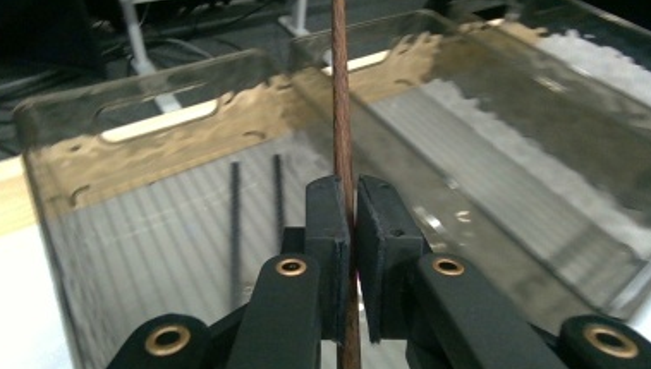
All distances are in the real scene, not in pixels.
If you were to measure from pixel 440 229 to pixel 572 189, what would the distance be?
156 millimetres

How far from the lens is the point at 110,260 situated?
225 mm

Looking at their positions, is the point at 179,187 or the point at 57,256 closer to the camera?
the point at 57,256

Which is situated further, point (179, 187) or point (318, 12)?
point (318, 12)

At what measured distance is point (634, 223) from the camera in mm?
279

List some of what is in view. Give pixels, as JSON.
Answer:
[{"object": "thin reddish-brown chopstick", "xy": [340, 107]}]

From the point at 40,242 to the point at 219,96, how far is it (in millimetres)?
150

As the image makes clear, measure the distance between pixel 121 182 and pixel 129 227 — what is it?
3.9cm

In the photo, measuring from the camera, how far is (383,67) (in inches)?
14.63

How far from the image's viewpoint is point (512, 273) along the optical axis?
18.8 cm

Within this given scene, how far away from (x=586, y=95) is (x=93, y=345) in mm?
365

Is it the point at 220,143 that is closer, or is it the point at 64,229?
the point at 64,229

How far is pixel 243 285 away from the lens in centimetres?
22.5

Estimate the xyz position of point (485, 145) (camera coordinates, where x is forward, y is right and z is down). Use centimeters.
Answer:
(34.4, 14.5, -3.6)

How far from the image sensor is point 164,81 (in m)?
0.238

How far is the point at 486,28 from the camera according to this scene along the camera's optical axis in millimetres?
352

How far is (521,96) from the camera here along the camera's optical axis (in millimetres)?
318

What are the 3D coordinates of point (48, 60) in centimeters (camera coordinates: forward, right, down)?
(121.4, -93.2, -41.7)
